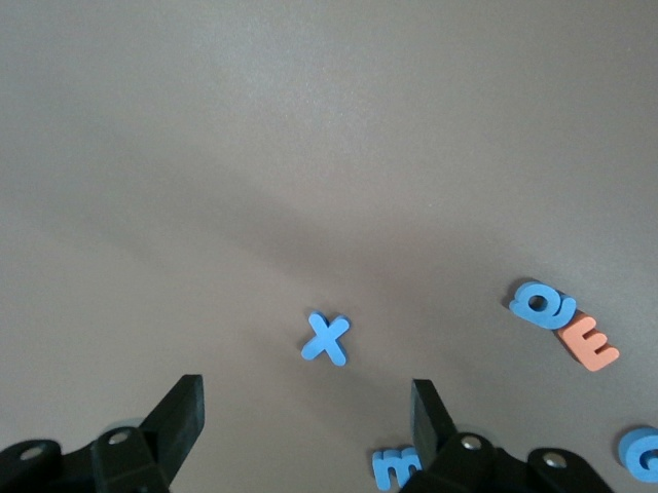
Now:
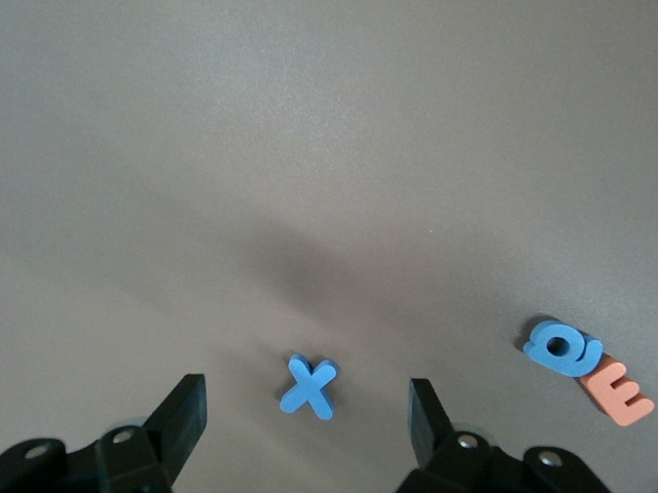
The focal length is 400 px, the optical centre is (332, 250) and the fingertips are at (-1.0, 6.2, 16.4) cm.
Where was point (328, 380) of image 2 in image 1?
[342, 332]
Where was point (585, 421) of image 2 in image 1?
[561, 368]
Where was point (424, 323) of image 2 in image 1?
[424, 284]
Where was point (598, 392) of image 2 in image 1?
[572, 343]
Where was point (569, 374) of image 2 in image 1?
[547, 327]
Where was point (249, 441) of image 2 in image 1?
[274, 384]
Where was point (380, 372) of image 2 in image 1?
[387, 326]
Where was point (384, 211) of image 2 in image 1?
[389, 188]
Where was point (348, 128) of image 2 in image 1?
[360, 118]
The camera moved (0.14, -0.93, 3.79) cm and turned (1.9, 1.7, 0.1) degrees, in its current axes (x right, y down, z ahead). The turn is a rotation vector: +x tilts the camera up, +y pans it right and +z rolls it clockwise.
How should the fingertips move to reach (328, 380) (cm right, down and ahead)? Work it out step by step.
Same point in image 1: (342, 332)
Lens distortion: small
With the camera's turn undone = (342, 332) rotated by (-1.9, -1.7, -0.1) degrees = (330, 346)
Parallax in y = 346 − 380 = -34 px
Pixels from centre = 346 − 250 = 96 px
Depth = (focal length × move down − pixels from centre × move ahead) ÷ parallax = (400 × (-0.93) − 96 × 3.79) ÷ (-34) = (-372 − 363.84) ÷ (-34) = -735.84 ÷ (-34) = 21.6 cm
Right of the camera = (x − centre x) × depth ÷ focal length = (328 − 332) × 21.6 ÷ 400 = -0.2 cm
Down from the camera = (y − centre y) × depth ÷ focal length = (380 − 250) × 21.6 ÷ 400 = 7.0 cm
From the fingertips = (right, down, depth) − fingertips = (-0.2, 7.0, 21.6) − (-1.0, 6.2, 16.4) = (0.8, 0.8, 5.2) cm
Between the fingers? no
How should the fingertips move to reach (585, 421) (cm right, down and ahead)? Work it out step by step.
Same point in image 1: (561, 368)
Lens distortion: small
With the camera's turn undone = (561, 368) rotated by (-1.9, -1.7, -0.1) degrees = (548, 380)
Parallax in y = 380 − 421 = -41 px
Pixels from centre = 380 − 250 = 130 px
Depth = (focal length × move down − pixels from centre × move ahead) ÷ parallax = (400 × (-0.93) − 130 × 3.79) ÷ (-41) = (-372 − 492.7) ÷ (-41) = -864.7 ÷ (-41) = 21.1 cm
Right of the camera ≈ 13.5 cm
Down from the camera ≈ 9.1 cm
From the fingertips = (right, down, depth) − fingertips = (13.5, 9.1, 21.1) − (-1.0, 6.2, 16.4) = (14.5, 2.9, 4.7) cm
Between the fingers? no
